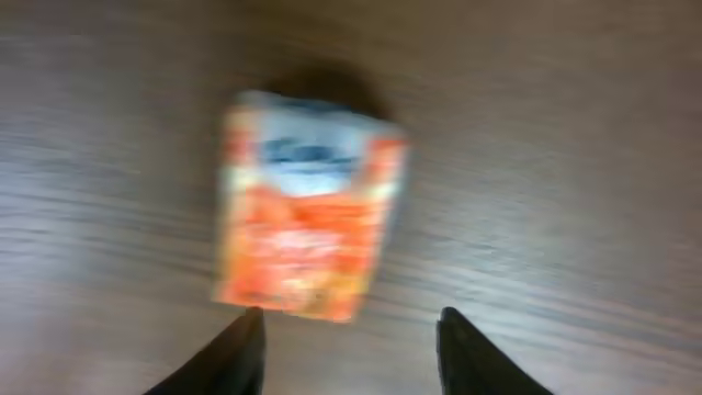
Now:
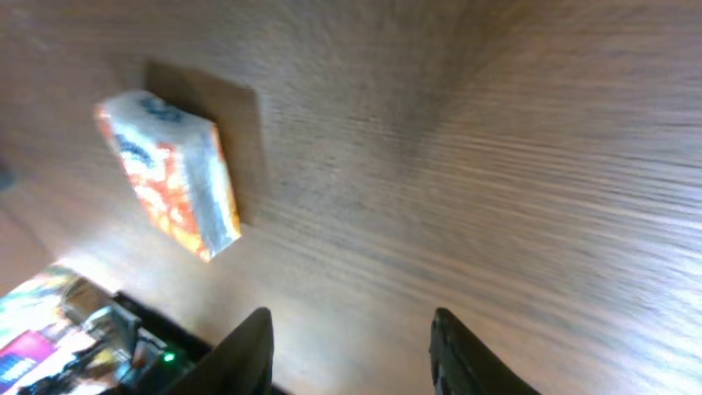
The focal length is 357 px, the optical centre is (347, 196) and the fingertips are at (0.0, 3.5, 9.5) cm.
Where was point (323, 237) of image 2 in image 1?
[486, 300]
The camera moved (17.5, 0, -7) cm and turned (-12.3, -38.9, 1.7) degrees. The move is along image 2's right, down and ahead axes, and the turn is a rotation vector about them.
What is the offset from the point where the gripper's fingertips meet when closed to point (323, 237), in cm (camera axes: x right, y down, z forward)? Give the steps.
Same point in image 1: (486, 300)
Lens distortion: small
Corrected for the turn = (486, 300) rotated by (12.3, 38.9, -1.7) degrees = (945, 256)
Parallax in x = 945 - 323 = 622 px
Pixels from centre = 945 - 347 = 598 px
Depth = (focal length * move right - pixels from centre * move ahead) / parallax = (357 * 17.5 - 598 * (-7)) / 622 = (6247.5 - (-4186)) / 622 = 10433.5 / 622 = 16.8 cm
Right of the camera = (x - centre x) * depth / focal length = (323 - 347) * 16.8 / 357 = -1.1 cm
Down from the camera = (y - centre y) * depth / focal length = (237 - 196) * 16.8 / 357 = 1.9 cm
From the fingertips = (right, down, depth) - fingertips = (-1.1, 1.9, 16.8) - (0.0, 3.5, 9.5) = (-1.1, -1.6, 7.3) cm
Between the fingers? no
